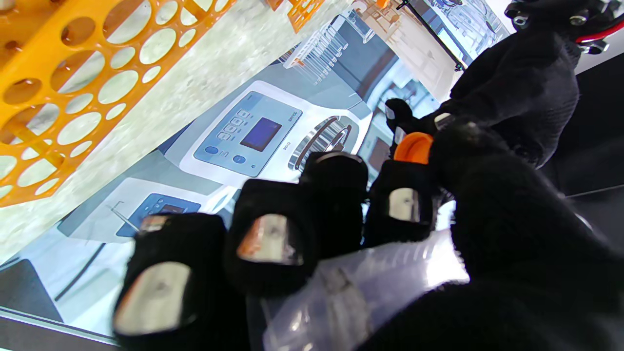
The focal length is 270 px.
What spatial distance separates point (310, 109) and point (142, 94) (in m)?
0.75

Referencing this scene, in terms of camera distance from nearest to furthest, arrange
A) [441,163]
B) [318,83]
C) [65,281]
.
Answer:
[441,163] < [65,281] < [318,83]

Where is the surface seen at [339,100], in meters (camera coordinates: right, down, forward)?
(0.112, -0.292, 1.027)

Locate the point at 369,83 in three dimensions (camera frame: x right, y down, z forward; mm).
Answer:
(265, -415, 1190)

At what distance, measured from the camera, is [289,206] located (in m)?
0.06

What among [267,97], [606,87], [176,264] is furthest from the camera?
[606,87]

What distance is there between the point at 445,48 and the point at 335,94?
84.8 centimetres

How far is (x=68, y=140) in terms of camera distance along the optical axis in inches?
6.73

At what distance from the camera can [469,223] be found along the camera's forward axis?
0.07 meters

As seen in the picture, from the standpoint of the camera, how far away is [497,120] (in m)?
0.16

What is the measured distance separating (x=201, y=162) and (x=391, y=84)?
3.059 ft

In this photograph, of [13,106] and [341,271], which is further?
[13,106]

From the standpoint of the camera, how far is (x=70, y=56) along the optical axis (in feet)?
0.41

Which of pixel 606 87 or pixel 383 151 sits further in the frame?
pixel 606 87

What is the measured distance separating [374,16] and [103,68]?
250.8 centimetres

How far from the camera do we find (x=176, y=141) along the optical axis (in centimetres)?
63.5

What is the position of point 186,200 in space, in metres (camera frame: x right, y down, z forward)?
(-0.279, 0.053, 0.597)

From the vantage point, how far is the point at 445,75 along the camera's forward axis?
235.1cm

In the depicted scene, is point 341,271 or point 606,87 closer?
point 341,271

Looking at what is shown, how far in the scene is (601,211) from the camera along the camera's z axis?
232.6 cm

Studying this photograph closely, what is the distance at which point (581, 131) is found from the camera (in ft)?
10.00

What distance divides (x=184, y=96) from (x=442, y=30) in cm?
159.5

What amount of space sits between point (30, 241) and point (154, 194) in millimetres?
229
